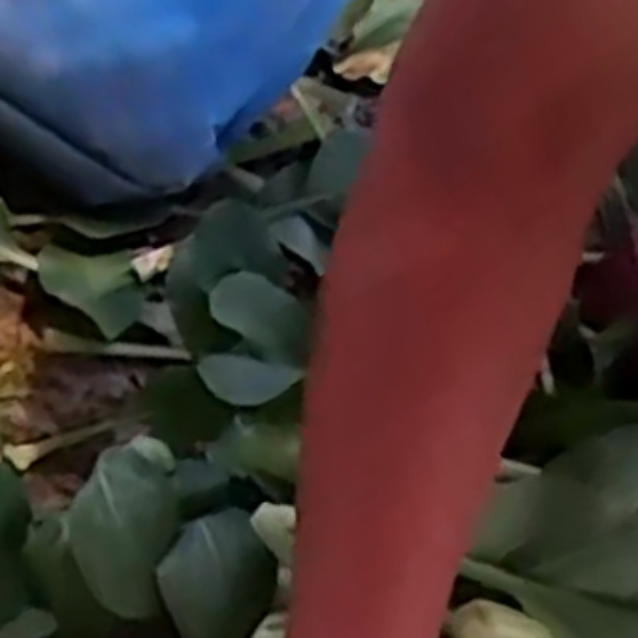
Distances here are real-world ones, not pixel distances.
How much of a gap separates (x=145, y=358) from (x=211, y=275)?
86mm

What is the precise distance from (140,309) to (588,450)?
22.1cm

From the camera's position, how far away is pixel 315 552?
0.37m

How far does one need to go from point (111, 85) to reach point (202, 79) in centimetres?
4.0

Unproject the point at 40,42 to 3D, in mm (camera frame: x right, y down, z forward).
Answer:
(-126, -125, 559)

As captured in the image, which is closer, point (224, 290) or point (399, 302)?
point (399, 302)

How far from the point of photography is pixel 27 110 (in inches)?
22.05

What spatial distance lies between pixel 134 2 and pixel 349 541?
29.5 centimetres

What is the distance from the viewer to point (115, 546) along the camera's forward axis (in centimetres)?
42.7

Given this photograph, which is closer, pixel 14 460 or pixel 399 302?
pixel 399 302

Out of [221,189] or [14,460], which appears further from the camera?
[221,189]

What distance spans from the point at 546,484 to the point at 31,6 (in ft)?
1.01

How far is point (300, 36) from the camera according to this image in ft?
1.85

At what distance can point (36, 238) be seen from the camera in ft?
1.97

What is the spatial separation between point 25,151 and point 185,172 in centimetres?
7.5

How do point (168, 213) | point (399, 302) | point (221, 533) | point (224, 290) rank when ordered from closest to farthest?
point (399, 302), point (221, 533), point (224, 290), point (168, 213)

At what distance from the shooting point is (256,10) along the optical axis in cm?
55.5

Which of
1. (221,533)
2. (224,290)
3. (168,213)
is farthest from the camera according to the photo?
(168,213)

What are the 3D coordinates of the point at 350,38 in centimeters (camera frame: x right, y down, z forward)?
(1.6, -14.2, 63.3)

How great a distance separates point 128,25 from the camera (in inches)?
21.79

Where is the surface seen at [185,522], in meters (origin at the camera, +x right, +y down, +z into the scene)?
(-0.047, 0.070, 0.449)

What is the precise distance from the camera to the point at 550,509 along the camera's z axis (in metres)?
0.44

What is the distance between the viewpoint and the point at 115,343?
0.57 metres
